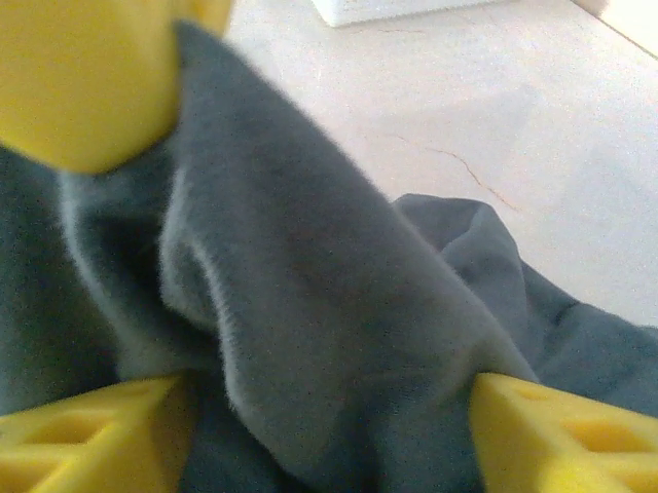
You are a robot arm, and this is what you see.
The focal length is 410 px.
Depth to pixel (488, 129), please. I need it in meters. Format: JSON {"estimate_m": 0.371}
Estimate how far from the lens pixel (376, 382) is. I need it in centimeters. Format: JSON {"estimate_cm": 8.2}
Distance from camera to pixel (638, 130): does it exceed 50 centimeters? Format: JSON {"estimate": false}
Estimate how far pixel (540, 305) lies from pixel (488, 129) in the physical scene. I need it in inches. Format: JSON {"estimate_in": 7.4}
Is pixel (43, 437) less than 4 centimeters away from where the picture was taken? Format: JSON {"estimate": false}
